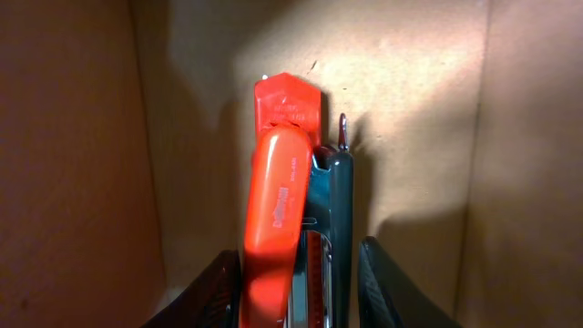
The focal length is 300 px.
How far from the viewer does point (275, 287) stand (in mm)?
86

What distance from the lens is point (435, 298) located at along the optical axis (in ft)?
0.43

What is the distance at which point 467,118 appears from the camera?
11.3 centimetres

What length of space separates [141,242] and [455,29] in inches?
5.58

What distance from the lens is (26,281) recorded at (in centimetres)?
7.3

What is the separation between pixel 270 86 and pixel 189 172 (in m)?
0.05

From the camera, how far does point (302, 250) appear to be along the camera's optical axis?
0.09 meters

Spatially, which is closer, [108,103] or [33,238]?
[33,238]

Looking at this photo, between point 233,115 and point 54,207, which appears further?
point 233,115

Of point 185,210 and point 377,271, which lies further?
point 185,210

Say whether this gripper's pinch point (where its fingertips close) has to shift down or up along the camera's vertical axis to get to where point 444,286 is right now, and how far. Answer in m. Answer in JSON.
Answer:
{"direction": "down", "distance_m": 0.020}

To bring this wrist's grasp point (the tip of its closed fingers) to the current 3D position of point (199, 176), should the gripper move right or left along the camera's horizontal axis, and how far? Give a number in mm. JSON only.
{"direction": "left", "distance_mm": 36}

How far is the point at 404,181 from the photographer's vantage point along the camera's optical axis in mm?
119

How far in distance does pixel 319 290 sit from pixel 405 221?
0.05 m

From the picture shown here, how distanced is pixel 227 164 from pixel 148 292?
6.1 cm

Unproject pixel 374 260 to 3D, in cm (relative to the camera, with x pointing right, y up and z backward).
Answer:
(2.2, -2.5, -7.5)

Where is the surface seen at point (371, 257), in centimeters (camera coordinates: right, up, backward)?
(2.2, -2.5, -7.7)

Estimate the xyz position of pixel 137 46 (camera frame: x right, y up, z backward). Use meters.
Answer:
(-0.056, 0.043, -0.108)

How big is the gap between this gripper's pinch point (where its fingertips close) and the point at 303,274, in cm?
0.5

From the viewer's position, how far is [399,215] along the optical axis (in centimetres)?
12.2

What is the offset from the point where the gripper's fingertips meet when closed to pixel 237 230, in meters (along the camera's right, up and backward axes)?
(-0.022, 0.006, -0.030)

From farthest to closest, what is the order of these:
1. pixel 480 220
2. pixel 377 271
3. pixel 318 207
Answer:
pixel 480 220 → pixel 318 207 → pixel 377 271

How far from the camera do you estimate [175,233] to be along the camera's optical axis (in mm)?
125

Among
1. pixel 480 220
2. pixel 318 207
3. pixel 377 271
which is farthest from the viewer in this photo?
pixel 480 220

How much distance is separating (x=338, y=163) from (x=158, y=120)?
0.239 ft

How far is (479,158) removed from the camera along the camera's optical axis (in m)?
0.11
